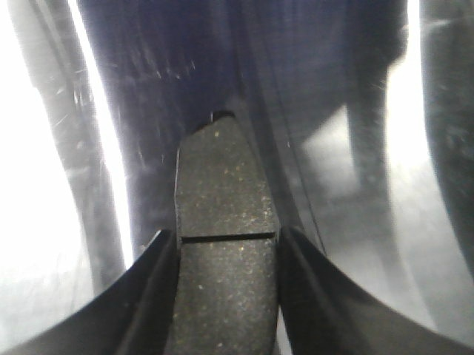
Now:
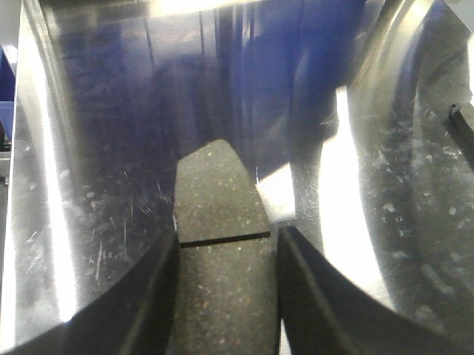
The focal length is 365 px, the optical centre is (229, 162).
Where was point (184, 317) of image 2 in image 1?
moved
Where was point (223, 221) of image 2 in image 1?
moved
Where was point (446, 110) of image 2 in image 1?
out of view
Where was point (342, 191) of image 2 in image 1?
[414, 149]
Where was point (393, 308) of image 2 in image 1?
[469, 322]
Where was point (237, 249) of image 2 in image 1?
moved
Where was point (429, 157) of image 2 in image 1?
out of view
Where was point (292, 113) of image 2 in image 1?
[346, 19]
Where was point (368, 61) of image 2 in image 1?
out of view
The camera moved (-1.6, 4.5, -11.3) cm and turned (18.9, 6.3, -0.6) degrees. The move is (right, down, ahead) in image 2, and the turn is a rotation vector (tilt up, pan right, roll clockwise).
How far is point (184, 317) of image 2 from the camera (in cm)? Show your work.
In image 1: it moved, so can't triangulate
Depth by eye ≈ 10.9 cm
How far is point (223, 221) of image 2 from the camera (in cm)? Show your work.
In image 1: it moved, so can't triangulate
Depth by eye ≈ 13.4 cm
